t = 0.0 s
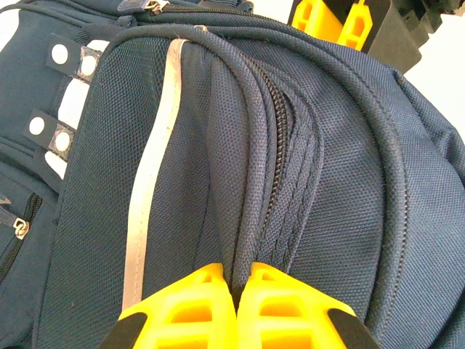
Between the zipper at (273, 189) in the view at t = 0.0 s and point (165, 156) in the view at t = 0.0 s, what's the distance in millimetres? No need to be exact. roughly 49 mm
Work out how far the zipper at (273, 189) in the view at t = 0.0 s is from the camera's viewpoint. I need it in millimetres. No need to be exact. roughly 85 mm
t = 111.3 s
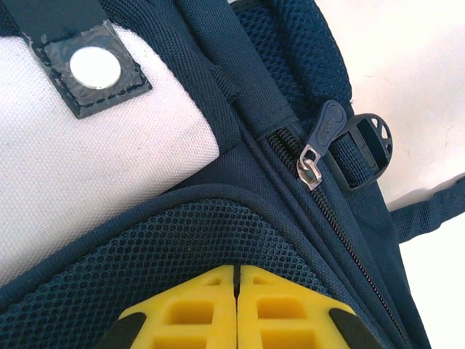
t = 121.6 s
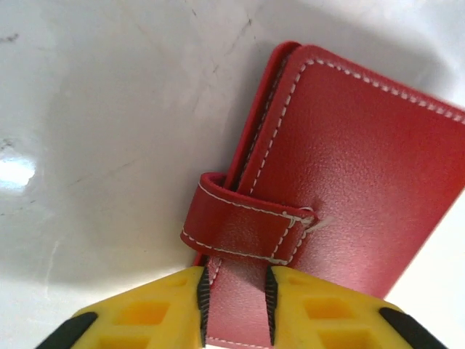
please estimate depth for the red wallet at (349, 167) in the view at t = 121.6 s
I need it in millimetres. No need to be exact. roughly 81 mm
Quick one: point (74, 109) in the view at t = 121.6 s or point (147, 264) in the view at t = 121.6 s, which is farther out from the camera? point (147, 264) in the view at t = 121.6 s
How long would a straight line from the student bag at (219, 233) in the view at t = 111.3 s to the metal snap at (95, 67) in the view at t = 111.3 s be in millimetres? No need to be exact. roughly 62 mm
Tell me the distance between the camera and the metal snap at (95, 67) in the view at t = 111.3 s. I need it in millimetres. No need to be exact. roughly 84 mm
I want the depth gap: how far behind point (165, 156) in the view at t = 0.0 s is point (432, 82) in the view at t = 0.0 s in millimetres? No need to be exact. roughly 239 mm
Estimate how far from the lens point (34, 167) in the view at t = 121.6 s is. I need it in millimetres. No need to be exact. roughly 70 mm
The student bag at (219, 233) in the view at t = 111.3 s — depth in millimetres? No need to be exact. roughly 91 mm
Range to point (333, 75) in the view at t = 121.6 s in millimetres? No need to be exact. roughly 70 mm
